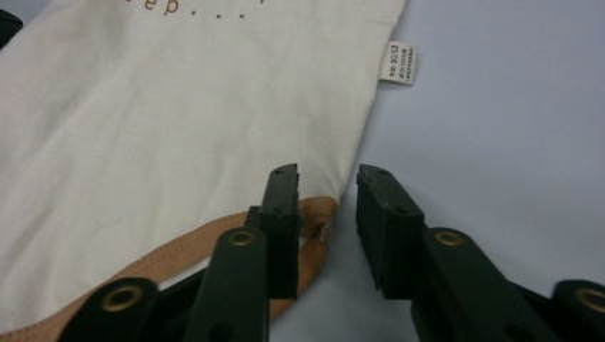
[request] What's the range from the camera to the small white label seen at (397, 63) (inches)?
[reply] 5.5 inches
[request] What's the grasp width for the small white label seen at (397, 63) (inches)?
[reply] 0.6 inches
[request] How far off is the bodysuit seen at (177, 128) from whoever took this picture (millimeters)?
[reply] 143 millimeters
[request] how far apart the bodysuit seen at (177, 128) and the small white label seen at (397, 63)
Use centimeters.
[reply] 10.5 centimeters
